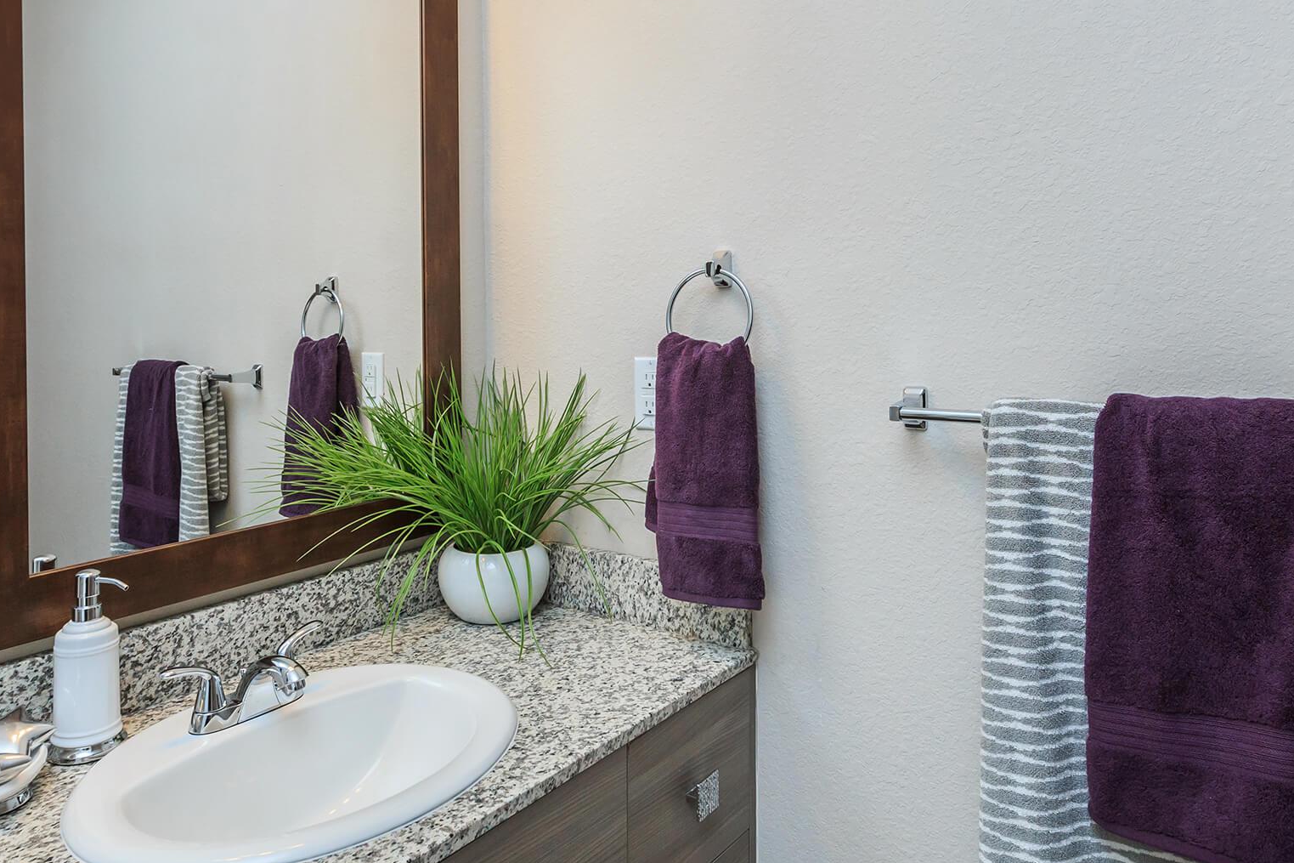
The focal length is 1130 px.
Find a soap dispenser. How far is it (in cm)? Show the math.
Pixel: (88, 678)
Opposite edges: (82, 764), (94, 569)
Apparent span = sqrt((94 - 82)^2 + (764 - 569)^2) = 195 px
Actual span: about 18.1 cm
Distance = focal length * actual span / apparent span = 1130 * 18.1 / 195 = 104.9 cm
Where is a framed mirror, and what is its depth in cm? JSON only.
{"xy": [167, 175], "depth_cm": 120.7}
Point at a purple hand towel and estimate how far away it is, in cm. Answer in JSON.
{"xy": [1217, 630], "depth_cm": 97.6}
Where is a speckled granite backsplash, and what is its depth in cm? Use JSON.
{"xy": [233, 644], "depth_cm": 123.4}
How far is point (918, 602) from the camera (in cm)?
120.7
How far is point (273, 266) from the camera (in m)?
1.310
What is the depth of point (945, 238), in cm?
118.8
